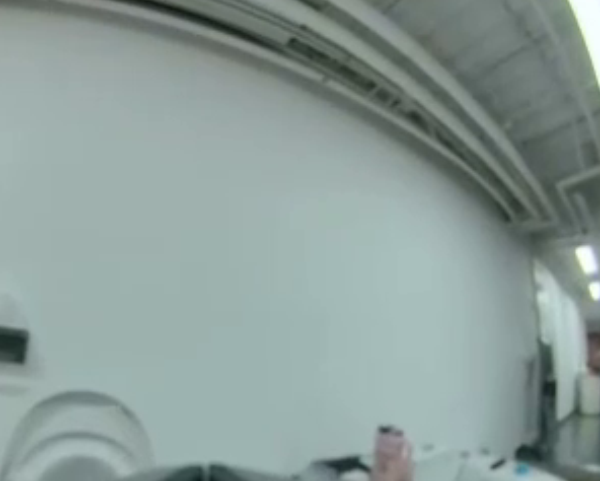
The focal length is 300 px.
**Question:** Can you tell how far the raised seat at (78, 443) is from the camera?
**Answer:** 43.8 cm, roughly.

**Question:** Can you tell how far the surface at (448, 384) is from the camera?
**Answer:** 168.2 cm, roughly.

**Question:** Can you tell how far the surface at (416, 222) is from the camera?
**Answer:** 191.6 cm, roughly.

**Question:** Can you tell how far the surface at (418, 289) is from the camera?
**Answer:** 171.0 cm, roughly.

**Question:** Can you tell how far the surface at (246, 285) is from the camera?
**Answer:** 105.0 cm, roughly.

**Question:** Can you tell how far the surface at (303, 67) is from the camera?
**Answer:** 157.2 cm, roughly.

